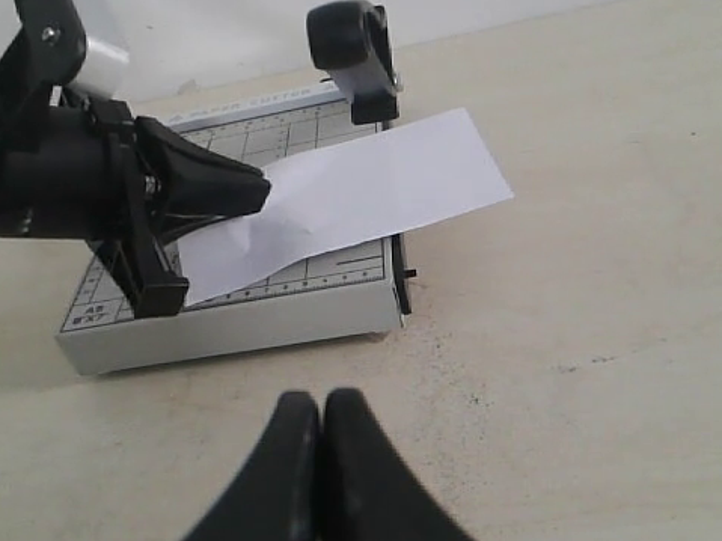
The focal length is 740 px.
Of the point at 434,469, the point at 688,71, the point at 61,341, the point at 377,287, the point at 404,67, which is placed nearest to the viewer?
the point at 434,469

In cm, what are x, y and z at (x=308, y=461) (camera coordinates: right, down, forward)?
(-0.7, 2.4, 9.4)

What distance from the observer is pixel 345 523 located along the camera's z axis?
0.268ft

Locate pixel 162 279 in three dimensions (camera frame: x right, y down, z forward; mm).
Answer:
(-78, 4, 287)

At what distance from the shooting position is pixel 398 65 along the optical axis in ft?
2.057

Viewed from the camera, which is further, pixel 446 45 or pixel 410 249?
pixel 446 45

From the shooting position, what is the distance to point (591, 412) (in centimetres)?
32.1

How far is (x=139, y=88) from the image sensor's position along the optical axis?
2.260 feet

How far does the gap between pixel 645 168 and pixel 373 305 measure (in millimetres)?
193

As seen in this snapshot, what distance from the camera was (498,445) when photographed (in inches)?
12.53

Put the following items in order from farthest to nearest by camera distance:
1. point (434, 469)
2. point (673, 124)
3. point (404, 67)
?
point (404, 67)
point (673, 124)
point (434, 469)

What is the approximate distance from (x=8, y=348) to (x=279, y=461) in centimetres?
40.7

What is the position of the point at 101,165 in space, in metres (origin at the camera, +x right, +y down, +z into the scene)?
(-0.107, -0.044, 0.302)

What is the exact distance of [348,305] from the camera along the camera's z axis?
364mm

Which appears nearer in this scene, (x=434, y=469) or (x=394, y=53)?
(x=434, y=469)

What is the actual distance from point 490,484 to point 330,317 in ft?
0.367

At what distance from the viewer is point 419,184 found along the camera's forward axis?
0.397m

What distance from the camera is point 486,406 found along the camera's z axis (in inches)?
13.17

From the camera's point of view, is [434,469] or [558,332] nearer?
[434,469]

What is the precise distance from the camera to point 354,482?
0.088 meters

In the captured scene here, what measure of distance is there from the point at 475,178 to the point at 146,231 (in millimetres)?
174

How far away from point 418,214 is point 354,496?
0.304m

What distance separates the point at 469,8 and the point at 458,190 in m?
0.312
